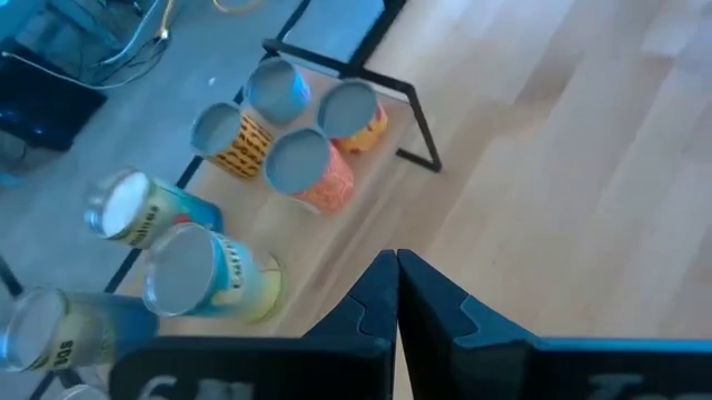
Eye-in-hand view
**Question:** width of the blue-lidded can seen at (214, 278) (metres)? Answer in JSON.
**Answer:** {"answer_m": 0.060}

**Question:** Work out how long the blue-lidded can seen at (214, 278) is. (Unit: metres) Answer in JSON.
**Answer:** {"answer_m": 0.108}

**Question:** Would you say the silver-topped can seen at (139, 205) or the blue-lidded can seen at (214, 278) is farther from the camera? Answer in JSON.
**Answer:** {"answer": "silver-topped can"}

